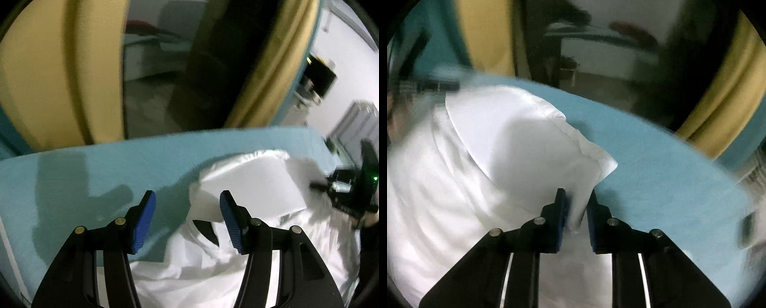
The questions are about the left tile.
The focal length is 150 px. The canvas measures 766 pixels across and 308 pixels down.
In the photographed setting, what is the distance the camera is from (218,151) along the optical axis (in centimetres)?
20.9

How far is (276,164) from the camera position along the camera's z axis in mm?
196

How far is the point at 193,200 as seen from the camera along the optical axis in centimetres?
14.6

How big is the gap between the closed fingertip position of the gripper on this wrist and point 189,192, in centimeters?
3.1

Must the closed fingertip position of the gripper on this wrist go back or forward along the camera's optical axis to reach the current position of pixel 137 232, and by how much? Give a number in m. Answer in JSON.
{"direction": "back", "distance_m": 0.064}

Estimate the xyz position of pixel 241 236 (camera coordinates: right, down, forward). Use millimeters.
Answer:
(29, 44, 66)

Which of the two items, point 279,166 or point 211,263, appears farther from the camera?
point 279,166

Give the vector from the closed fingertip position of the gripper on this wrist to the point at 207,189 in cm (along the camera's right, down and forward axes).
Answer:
(2.1, 0.4, 2.5)

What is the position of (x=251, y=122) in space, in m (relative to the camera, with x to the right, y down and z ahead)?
(0.361, -0.183, 0.753)

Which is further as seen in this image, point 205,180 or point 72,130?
point 72,130

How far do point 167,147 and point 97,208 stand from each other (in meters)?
0.116

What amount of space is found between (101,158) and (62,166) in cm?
5.8

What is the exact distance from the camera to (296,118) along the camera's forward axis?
45.57 inches

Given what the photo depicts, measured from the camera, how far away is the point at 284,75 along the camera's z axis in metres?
0.496

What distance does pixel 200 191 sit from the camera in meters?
0.153

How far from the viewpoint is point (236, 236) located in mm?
72

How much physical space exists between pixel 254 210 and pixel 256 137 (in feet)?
0.499

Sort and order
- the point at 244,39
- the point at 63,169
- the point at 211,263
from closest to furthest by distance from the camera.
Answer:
the point at 211,263, the point at 63,169, the point at 244,39

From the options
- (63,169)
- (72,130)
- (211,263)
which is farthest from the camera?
(72,130)

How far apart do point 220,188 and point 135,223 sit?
0.361ft

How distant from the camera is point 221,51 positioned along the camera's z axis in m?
0.669

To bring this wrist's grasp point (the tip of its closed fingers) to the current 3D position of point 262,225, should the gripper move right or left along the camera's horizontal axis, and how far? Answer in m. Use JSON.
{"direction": "right", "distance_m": 0.042}

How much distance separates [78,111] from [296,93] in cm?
113.1

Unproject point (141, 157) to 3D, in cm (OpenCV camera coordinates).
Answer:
(-5.7, 0.4, 17.3)

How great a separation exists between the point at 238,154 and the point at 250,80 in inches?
24.15

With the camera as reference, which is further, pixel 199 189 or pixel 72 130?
pixel 72 130

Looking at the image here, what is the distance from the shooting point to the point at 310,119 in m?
1.182
